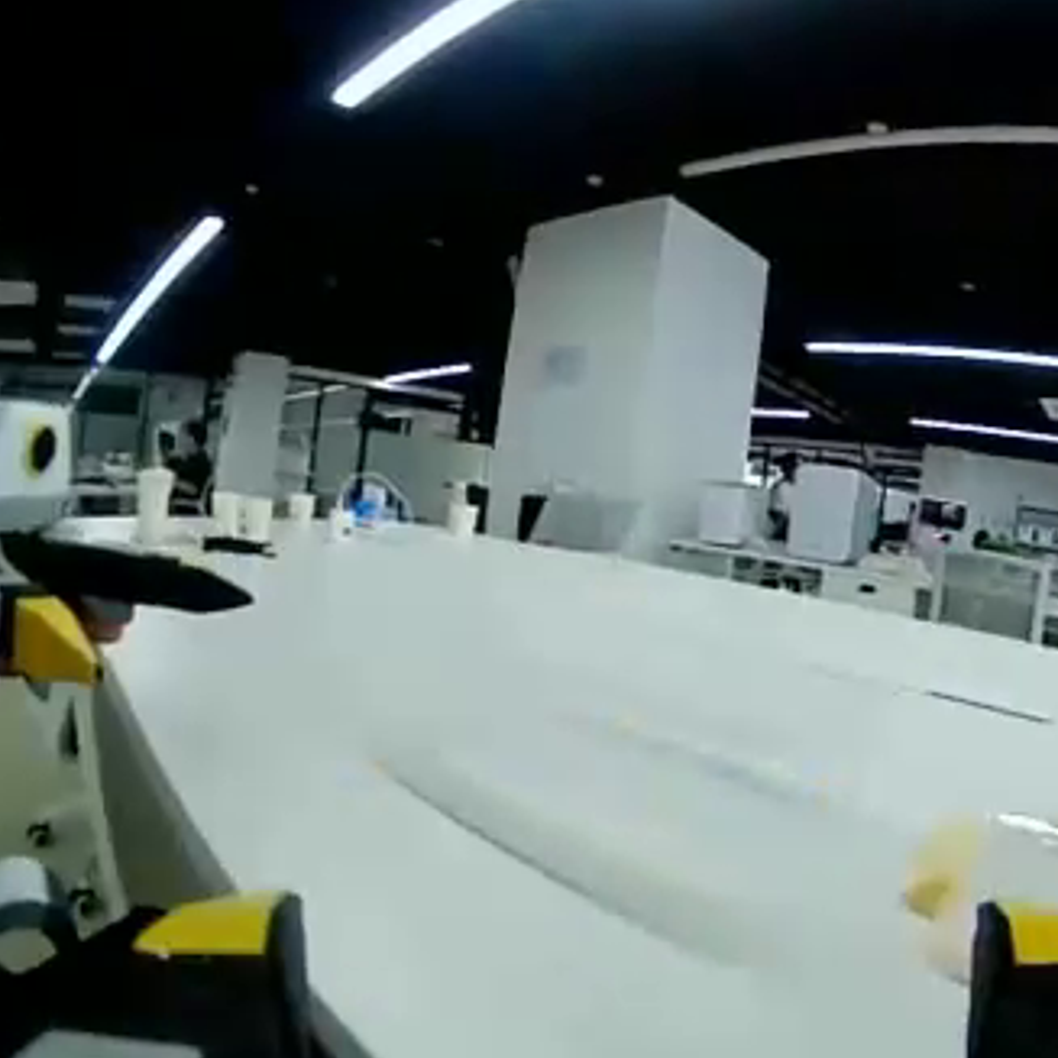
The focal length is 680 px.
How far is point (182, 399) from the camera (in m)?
5.135
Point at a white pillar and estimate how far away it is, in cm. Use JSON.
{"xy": [635, 338], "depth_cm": 322.9}
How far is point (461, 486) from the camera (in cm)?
191.4
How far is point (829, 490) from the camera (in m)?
2.720
